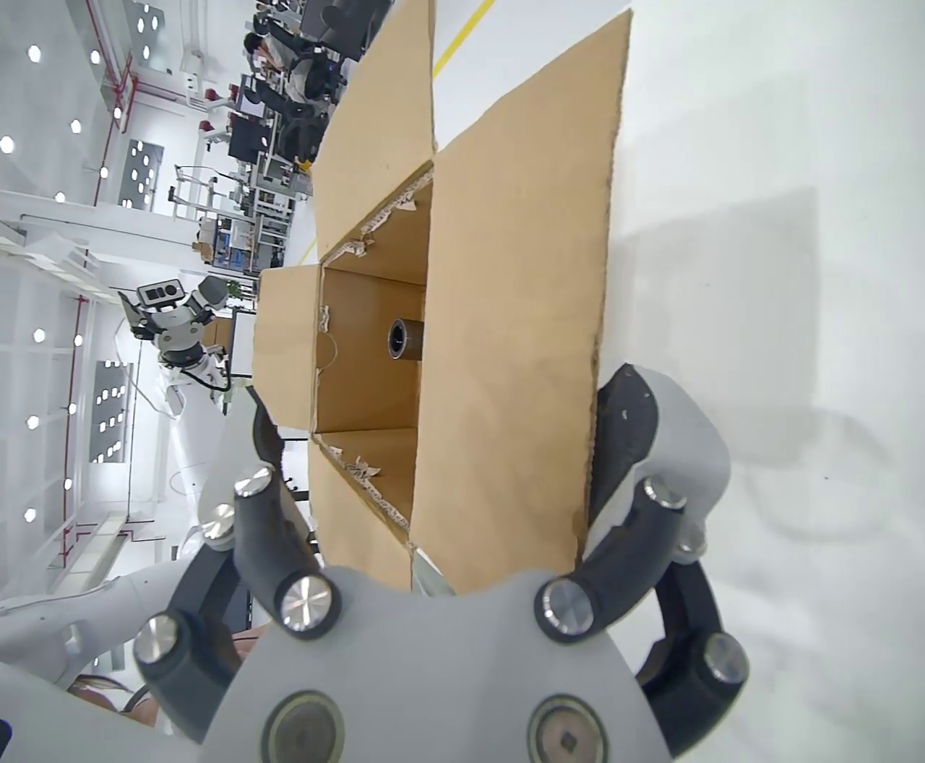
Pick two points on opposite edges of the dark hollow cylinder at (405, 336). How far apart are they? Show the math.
Real span ≈ 4.8 cm
Edges: (404, 360), (407, 320)
Span in pixels = √((407 - 404)² + (360 - 320)²) = 40 px
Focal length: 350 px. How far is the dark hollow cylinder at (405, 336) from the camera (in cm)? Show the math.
Distance from the camera = focal length × real span / span in pixels = 350 × 4.8 / 40 = 42.0 cm
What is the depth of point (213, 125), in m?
3.920
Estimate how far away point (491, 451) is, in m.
0.140
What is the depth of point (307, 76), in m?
3.216
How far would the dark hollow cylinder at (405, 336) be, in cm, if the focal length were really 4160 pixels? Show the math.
Distance from the camera = focal length × real span / span in pixels = 4160 × 4.8 / 40 = 499.2 cm
